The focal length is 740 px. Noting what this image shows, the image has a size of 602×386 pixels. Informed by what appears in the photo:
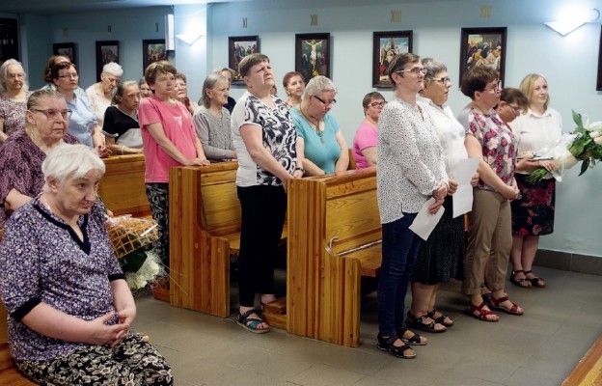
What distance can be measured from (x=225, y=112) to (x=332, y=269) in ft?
6.56

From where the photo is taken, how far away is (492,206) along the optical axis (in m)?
4.90

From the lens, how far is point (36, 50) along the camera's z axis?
37.4ft

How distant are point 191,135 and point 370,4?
304 centimetres

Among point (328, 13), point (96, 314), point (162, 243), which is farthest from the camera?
point (328, 13)

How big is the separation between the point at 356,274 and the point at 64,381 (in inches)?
81.5

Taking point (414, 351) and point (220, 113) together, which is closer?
point (414, 351)

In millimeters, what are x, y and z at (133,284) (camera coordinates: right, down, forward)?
(-760, 414, 3357)

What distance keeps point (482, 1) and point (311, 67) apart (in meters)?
2.03

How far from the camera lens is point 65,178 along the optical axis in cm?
276

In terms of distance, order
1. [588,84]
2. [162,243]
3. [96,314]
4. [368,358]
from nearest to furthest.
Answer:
[96,314], [368,358], [162,243], [588,84]

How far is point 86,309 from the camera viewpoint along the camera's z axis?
2811 millimetres

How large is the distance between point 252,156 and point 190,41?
4.88 metres

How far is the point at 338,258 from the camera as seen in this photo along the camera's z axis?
4441 mm

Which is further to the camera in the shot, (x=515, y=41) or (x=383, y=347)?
(x=515, y=41)

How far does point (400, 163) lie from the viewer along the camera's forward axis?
4.05 meters

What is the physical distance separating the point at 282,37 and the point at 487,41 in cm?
246

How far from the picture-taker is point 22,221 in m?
2.69

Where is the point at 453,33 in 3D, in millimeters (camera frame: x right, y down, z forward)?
(1470, -1535, 7105)

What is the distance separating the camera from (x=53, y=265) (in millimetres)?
2709

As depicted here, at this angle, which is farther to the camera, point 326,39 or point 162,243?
point 326,39

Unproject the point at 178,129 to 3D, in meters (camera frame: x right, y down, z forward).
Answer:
(-0.88, -0.46, 5.33)

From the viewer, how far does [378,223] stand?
517cm
